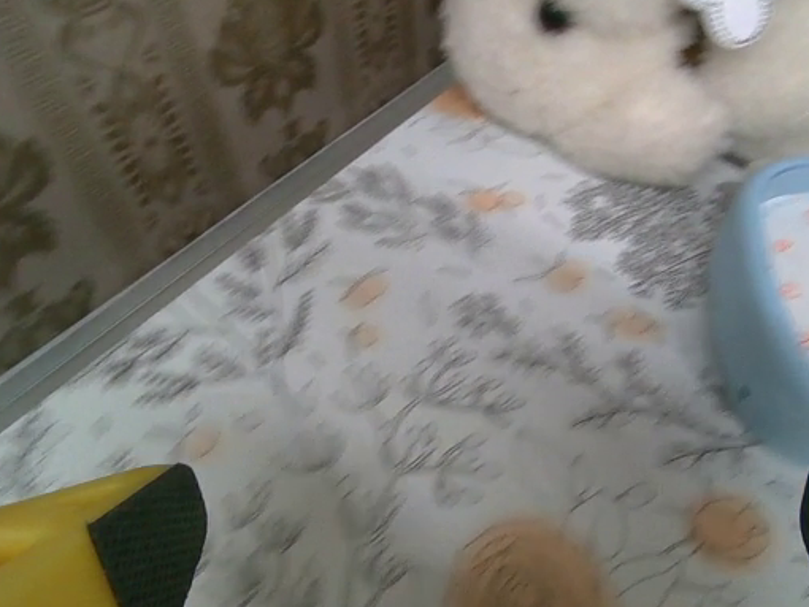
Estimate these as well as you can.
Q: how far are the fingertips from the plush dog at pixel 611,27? Something like 169 millimetres.
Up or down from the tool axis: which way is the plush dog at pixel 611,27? Go up.
